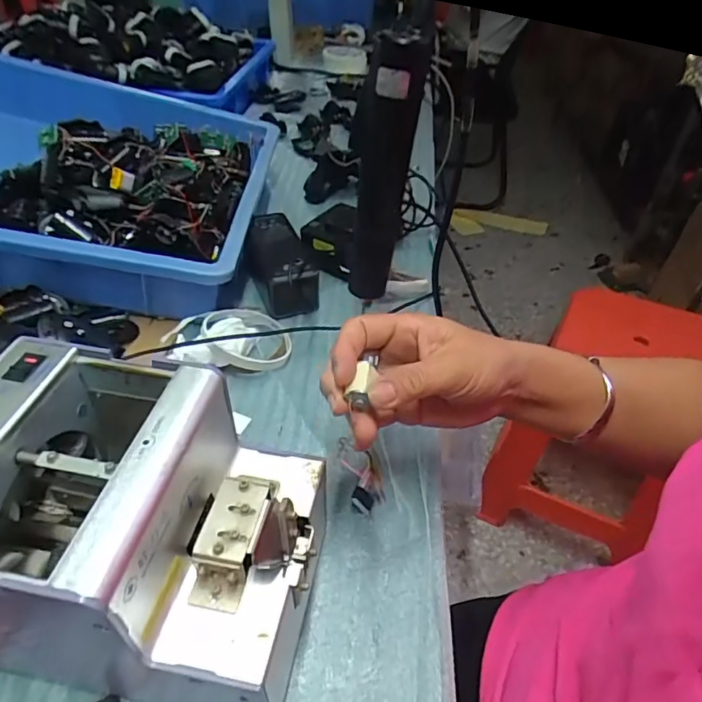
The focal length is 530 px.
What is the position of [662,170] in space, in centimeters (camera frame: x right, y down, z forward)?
(95.2, -55.2, 161.5)

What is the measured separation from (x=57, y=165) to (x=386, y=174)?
325 mm

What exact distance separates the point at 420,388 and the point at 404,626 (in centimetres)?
14.8

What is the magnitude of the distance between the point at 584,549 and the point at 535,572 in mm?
112

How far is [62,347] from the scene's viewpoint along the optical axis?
11.44 inches

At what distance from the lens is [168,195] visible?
513mm

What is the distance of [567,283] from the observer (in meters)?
1.810

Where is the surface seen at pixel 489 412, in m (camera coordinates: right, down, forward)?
(0.096, 0.043, 0.368)

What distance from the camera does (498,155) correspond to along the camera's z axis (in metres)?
1.937

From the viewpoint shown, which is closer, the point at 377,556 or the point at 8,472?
the point at 8,472

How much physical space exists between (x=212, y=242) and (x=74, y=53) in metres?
0.605

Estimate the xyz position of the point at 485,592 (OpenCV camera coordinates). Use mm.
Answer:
(273, 491, 1075)

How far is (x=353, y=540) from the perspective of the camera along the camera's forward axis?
37.0 centimetres

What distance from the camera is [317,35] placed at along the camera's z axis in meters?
1.050

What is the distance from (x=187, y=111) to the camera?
717 millimetres

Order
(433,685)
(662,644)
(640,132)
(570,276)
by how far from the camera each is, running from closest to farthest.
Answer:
1. (662,644)
2. (433,685)
3. (640,132)
4. (570,276)

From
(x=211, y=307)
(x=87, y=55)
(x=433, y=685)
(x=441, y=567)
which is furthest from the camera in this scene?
(x=87, y=55)

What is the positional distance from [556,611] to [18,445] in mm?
375

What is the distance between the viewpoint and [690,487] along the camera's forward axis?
259 millimetres

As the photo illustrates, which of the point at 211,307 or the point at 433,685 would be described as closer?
the point at 433,685

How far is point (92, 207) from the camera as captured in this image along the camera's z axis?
19.59 inches

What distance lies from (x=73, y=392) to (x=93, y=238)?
255mm
